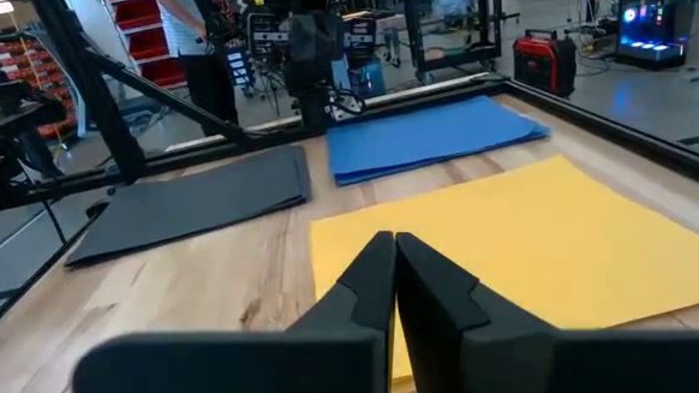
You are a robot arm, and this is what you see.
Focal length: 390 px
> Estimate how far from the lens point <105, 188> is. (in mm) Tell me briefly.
Roughly 740 millimeters.
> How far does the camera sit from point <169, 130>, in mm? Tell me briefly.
2906 millimeters from the camera.
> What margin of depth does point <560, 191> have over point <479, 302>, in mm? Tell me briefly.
325 millimeters.
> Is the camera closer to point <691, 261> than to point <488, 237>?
yes
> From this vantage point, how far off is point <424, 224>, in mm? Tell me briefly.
393 millimeters from the camera.
